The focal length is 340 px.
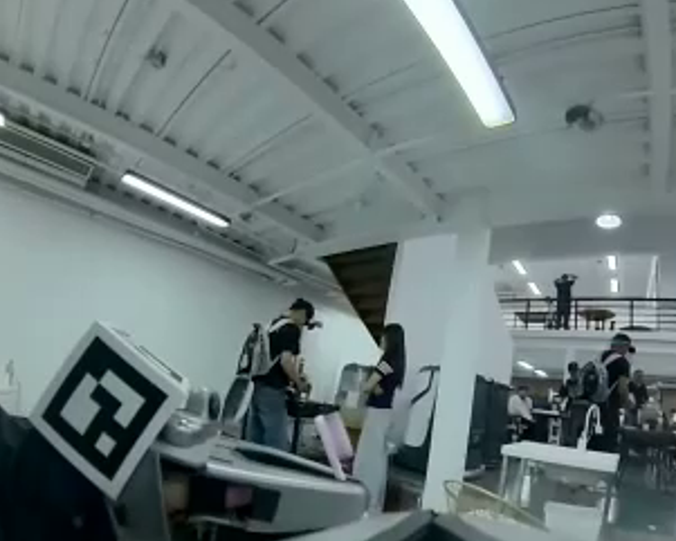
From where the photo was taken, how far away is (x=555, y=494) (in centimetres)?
144.3

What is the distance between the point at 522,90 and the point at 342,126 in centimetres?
112.1

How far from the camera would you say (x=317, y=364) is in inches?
173.07

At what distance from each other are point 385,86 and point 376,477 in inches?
107.62

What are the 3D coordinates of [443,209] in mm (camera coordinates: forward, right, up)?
(2968, 907, 565)

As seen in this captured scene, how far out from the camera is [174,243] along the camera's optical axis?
4452 mm

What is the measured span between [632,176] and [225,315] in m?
4.792

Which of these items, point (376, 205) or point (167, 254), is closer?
point (376, 205)

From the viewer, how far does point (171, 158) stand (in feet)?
10.262

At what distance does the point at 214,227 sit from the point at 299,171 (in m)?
1.869

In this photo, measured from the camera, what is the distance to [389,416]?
2461 millimetres

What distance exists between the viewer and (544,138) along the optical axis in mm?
1972

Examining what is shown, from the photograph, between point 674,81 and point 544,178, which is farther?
point 544,178

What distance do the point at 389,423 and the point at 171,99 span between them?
9.742 feet

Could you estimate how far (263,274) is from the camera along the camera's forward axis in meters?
4.961

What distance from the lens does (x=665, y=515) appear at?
1.253m

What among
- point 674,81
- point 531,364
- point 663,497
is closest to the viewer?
point 674,81

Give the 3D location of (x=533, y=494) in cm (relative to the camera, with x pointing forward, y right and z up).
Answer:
(153.9, 114.9, -137.5)

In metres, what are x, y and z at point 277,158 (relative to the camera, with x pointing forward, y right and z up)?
(3.064, -0.536, 0.963)

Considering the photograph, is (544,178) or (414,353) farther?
(414,353)

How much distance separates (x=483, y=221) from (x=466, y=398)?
4.824 feet

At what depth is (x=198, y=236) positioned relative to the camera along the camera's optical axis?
178.10 inches

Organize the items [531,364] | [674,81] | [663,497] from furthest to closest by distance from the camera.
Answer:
[531,364] → [663,497] → [674,81]
